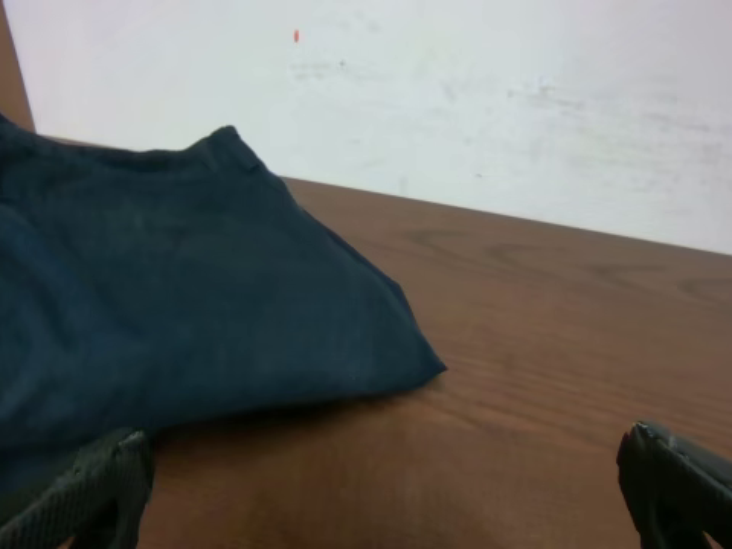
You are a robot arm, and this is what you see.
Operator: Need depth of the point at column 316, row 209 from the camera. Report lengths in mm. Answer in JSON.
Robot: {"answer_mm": 560}
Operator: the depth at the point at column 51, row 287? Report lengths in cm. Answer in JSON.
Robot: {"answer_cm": 19.0}
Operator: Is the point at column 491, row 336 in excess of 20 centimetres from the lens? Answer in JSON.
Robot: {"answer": true}
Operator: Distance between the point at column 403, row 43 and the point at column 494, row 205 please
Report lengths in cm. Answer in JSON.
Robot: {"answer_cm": 21.2}
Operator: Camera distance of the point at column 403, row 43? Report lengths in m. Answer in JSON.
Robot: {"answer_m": 0.531}
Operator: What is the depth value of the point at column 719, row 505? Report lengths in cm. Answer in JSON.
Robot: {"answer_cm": 6.5}
